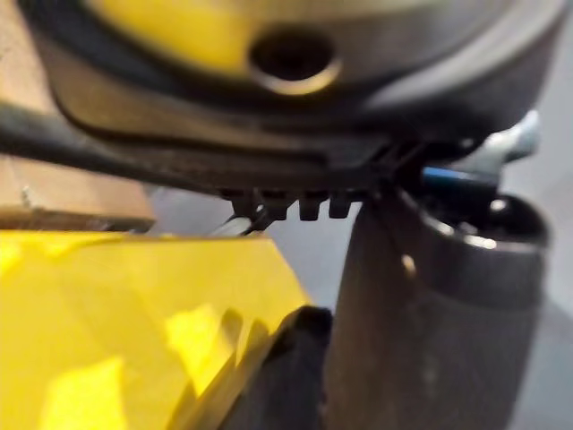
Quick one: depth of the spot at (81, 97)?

4.8 cm

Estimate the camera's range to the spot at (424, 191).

5.5 cm

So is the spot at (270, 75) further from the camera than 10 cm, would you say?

Nope

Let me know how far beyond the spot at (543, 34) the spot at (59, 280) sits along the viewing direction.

8.3 cm

